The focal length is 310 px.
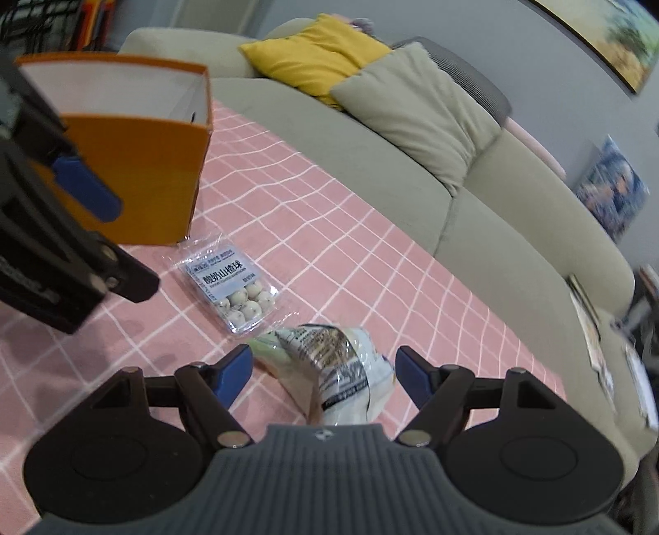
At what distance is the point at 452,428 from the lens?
0.062 metres

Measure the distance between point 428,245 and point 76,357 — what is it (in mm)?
507

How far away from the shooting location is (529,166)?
0.881 m

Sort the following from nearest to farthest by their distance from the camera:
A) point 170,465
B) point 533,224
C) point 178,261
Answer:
point 170,465 < point 178,261 < point 533,224

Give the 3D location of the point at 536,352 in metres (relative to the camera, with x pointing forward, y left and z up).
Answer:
(0.439, -0.371, -0.129)

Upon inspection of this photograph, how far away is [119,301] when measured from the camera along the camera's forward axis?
7.51 inches

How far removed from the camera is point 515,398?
6.6cm

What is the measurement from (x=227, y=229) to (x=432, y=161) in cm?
64.3

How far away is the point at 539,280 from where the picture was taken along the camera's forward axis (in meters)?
0.664

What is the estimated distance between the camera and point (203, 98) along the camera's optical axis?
260 millimetres

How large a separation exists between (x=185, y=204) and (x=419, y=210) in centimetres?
46.8

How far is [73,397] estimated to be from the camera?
13.2cm

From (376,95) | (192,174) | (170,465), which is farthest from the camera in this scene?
(376,95)

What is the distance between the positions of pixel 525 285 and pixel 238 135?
648 millimetres

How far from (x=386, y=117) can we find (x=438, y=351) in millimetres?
661

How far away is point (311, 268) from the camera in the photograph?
0.310 meters

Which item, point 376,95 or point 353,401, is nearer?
point 353,401

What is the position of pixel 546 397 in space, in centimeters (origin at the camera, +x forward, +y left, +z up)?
(6.4, -6.1, -3.3)

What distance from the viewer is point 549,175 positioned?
0.884 meters

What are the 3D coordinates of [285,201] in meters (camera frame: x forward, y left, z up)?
(0.369, 0.049, 0.095)

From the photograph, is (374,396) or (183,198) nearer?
(374,396)

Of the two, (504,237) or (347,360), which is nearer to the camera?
(347,360)

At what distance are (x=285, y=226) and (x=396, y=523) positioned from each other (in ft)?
1.054
